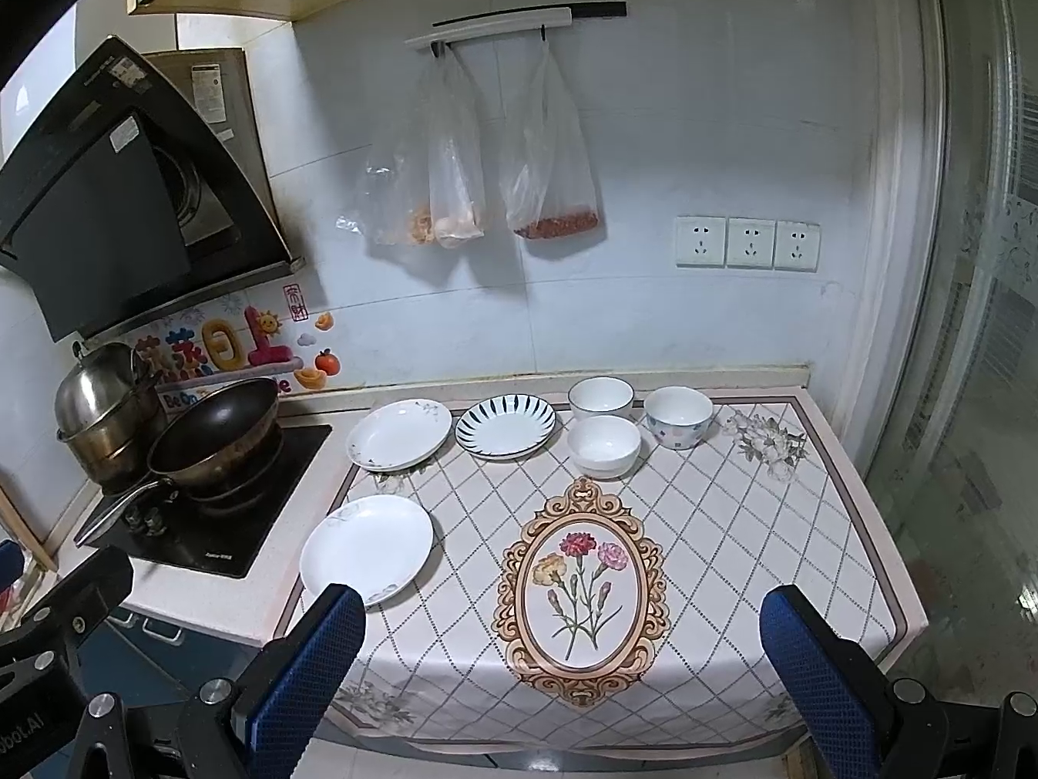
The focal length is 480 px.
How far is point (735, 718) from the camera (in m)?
0.559
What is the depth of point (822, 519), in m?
0.623
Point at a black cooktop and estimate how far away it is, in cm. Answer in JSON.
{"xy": [165, 531], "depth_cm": 69.5}
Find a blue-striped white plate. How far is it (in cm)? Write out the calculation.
Position in the image: (508, 426)
Endpoints: (456, 437), (555, 417)
Size in pixels = √((555 − 456)² + (437 − 417)²) = 101 px
Physical size ≈ 18.2 cm
Depth = focal length × physical size / size in pixels = 480 × 18.2 / 101 = 86.5 cm
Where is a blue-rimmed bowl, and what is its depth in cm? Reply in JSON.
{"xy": [679, 416], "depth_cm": 77.2}
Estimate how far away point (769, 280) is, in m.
0.763
